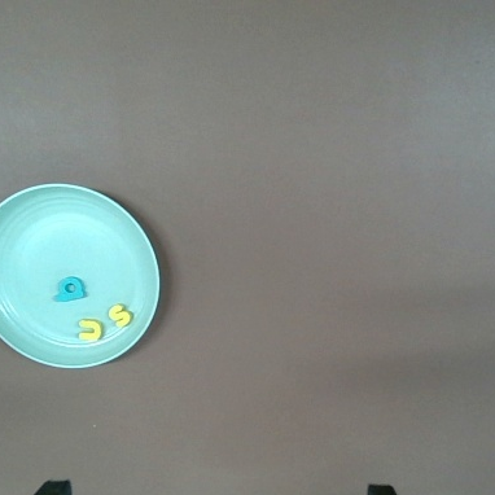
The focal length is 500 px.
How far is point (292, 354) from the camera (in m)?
0.586
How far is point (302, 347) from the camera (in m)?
0.585
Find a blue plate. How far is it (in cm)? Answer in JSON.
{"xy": [62, 259], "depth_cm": 54.6}
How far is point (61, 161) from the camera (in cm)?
52.5
